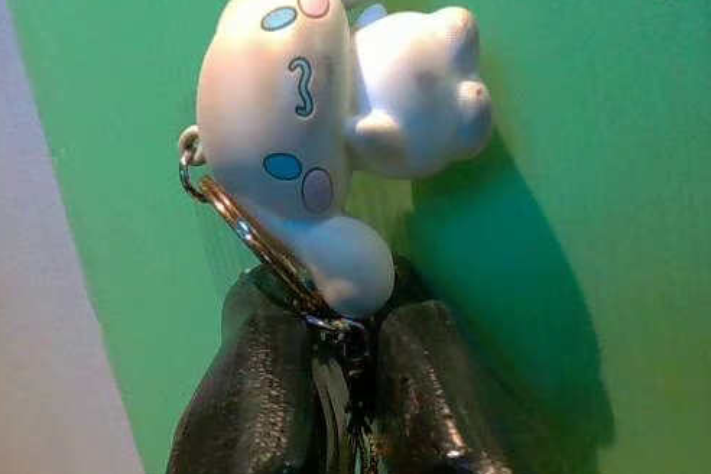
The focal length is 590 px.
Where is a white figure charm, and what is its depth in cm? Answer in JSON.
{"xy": [309, 100], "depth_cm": 7.5}
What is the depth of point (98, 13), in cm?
12.1
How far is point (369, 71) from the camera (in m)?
0.078
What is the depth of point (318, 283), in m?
0.080
